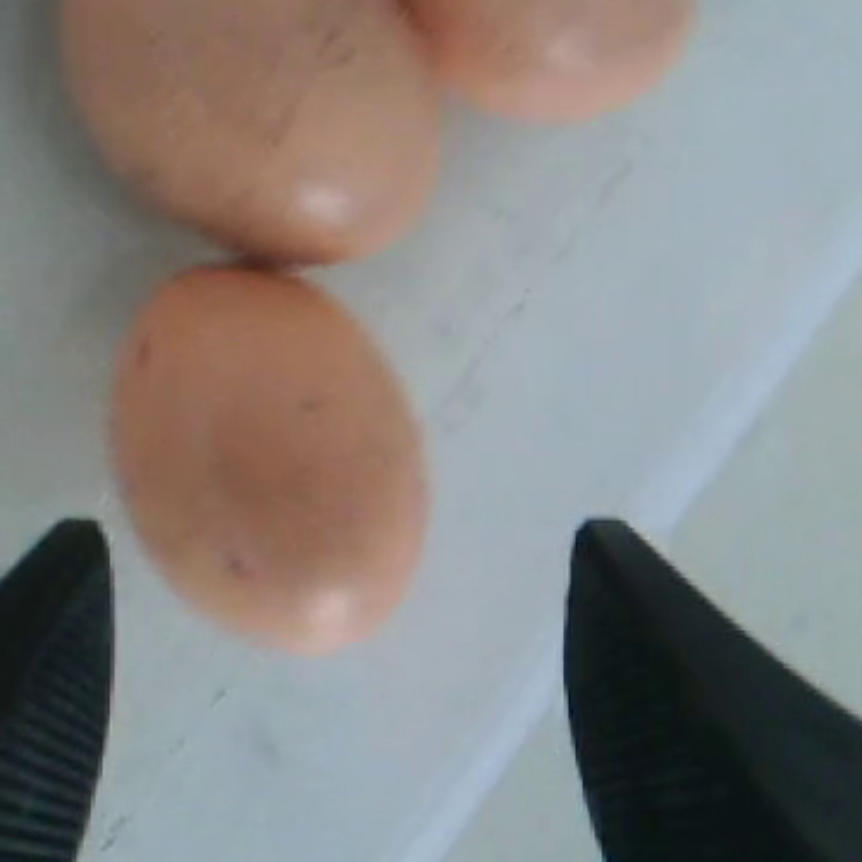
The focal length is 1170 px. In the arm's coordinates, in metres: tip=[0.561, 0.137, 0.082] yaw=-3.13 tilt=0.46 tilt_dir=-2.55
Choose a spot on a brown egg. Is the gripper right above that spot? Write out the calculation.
Brown egg: pixel (249, 75)
Spot straight below the gripper: (264, 521)
Error right in the image: about 0.002 m
Error up in the image: about 0.056 m
Image right, in the arm's axes = (cos(yaw), sin(yaw)) = (cos(-3.13), sin(-3.13)) = (-1.000, -0.012)
Image up, in the arm's axes = (-sin(yaw), cos(yaw)) = (0.012, -1.000)
Move = error right * image right + error up * image up = 0.002 * (-1.000, -0.012) + 0.056 * (0.012, -1.000) = (-0.001, -0.056) m
Goal = tip + move = (0.561, 0.137) + (-0.001, -0.056) = (0.560, 0.081) m
Distance to move = sqrt((-0.001)^2 + (-0.056)^2) = 0.056 m
Lined up (within 0.02 m)? 0.056 >= 0.02, so no
